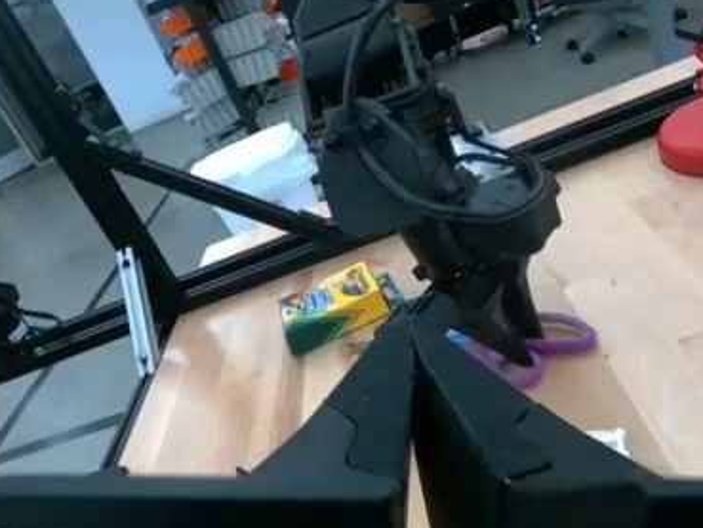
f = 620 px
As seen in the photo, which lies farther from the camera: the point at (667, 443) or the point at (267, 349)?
point at (267, 349)
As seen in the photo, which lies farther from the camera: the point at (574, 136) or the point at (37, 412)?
point at (37, 412)
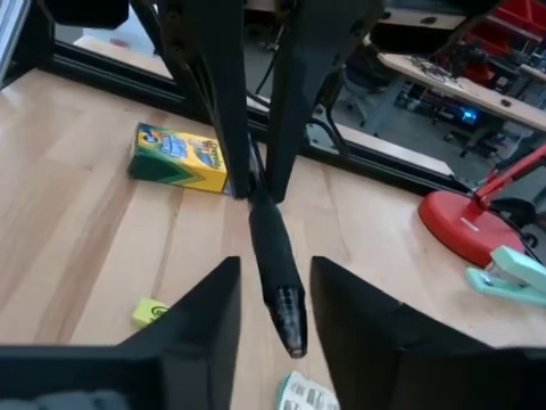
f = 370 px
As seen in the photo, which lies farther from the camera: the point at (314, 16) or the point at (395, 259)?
point at (395, 259)
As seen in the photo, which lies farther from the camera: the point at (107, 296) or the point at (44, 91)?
point at (44, 91)
